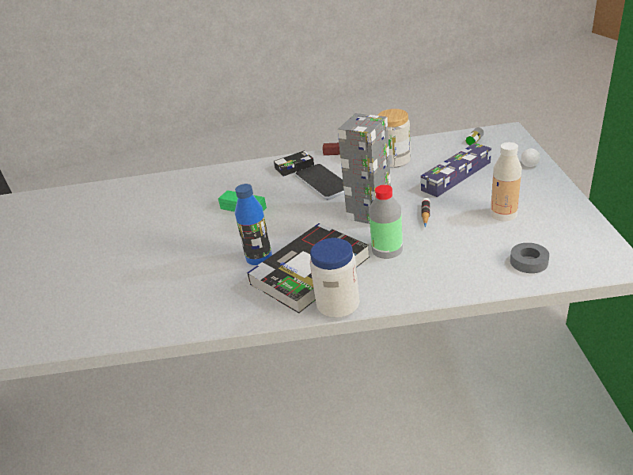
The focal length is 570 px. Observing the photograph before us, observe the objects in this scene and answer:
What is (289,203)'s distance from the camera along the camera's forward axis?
1.237 meters

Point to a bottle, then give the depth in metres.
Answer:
(506, 184), 1.042 metres

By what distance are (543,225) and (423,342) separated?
0.900 metres

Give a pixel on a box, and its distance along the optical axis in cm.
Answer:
(293,163), 134.1 cm

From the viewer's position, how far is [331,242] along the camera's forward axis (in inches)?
35.50

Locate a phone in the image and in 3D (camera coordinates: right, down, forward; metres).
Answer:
(321, 181), at (0.012, -0.127, 1.283)

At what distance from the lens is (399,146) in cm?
127.4

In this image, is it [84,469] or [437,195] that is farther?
[84,469]

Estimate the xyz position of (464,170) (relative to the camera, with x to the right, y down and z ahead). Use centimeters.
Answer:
(31.7, -14.4, 121.5)

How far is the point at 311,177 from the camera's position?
130.4 cm

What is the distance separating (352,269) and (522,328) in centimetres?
120.1

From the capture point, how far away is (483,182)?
121.3 centimetres

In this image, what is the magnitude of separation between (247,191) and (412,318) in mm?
357

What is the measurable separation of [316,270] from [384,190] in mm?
206

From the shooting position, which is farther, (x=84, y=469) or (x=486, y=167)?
(x=84, y=469)

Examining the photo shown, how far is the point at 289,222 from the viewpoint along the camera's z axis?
117.9 cm

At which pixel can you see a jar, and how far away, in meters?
(334,277), 0.872 meters

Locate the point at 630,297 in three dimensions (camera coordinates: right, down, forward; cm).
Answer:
(80.0, 15.2, 144.2)

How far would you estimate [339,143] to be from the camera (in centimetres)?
106.0

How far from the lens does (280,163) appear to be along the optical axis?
134.9 centimetres

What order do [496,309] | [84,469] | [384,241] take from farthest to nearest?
[84,469]
[384,241]
[496,309]
